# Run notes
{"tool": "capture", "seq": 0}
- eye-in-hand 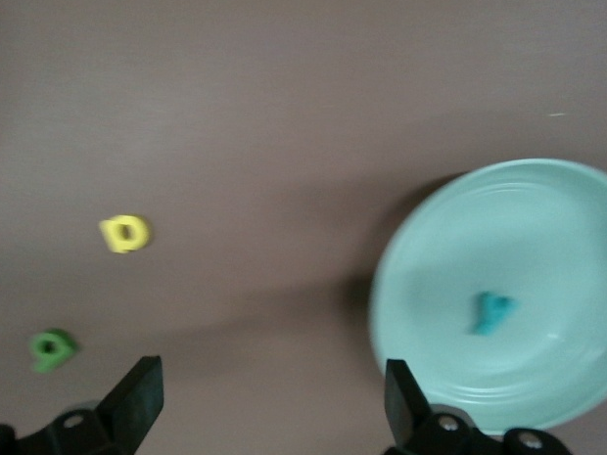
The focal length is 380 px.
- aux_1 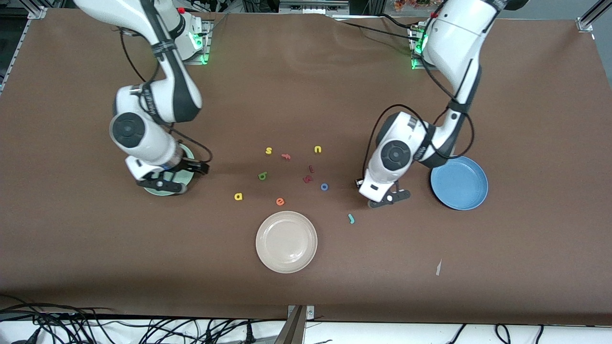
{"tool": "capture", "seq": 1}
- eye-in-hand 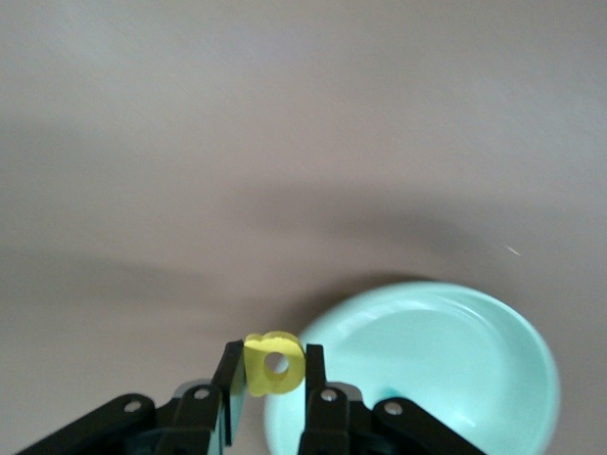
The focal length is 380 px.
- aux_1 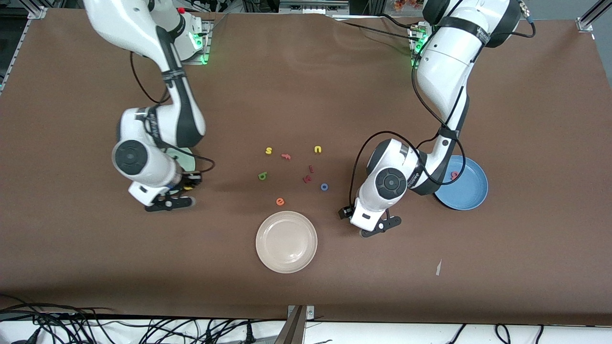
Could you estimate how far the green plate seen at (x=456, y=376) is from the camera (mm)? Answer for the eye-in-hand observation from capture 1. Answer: 273 mm
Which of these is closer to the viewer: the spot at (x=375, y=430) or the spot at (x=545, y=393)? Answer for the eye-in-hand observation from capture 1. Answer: the spot at (x=375, y=430)
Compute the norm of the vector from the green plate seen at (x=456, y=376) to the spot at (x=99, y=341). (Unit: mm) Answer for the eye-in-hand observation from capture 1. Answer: 256 mm
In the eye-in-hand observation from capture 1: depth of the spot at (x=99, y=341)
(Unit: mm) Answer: 261 mm
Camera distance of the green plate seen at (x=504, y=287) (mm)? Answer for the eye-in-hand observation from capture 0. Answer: 272 mm
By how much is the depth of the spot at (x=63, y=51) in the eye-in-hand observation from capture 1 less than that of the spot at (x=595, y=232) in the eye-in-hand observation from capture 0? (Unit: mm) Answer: 45 mm
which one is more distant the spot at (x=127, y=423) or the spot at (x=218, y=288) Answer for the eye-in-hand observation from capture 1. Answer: the spot at (x=218, y=288)
